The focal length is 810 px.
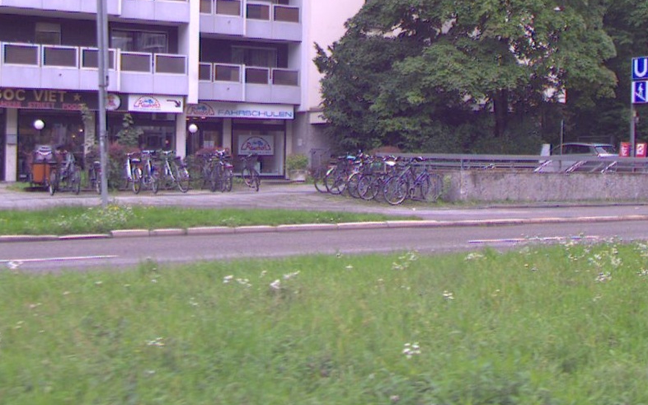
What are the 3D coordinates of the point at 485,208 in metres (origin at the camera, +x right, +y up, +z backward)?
(3.76, -0.11, -19.45)

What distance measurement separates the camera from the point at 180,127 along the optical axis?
3359cm

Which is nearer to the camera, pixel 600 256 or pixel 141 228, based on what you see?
pixel 600 256

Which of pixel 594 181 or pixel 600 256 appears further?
pixel 594 181

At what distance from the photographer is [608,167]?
86.1ft

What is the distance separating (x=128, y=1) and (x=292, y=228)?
60.2ft

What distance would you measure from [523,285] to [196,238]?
6983mm

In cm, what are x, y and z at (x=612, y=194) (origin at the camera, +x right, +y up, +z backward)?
(790, 24, -2301)

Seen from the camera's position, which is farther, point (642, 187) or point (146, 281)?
point (642, 187)

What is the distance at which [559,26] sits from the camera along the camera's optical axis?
29400mm

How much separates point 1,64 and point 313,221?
17.4 metres

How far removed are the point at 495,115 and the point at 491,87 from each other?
107 cm

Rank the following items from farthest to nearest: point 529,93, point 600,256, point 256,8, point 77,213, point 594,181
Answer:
point 256,8 > point 529,93 > point 594,181 > point 77,213 > point 600,256

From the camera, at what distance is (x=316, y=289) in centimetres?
650

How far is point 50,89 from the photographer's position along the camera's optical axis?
1170 inches

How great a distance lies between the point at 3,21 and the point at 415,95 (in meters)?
15.9

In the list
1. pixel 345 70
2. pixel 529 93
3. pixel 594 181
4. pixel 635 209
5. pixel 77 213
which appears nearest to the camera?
pixel 77 213

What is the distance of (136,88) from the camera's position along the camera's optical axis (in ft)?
102

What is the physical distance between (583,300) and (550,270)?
65.2 inches

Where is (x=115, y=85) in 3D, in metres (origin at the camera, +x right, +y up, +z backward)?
(-7.94, 4.27, -30.11)

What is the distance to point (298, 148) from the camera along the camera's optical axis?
3777 centimetres

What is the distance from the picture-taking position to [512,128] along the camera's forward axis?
3095cm

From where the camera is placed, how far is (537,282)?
24.4 ft
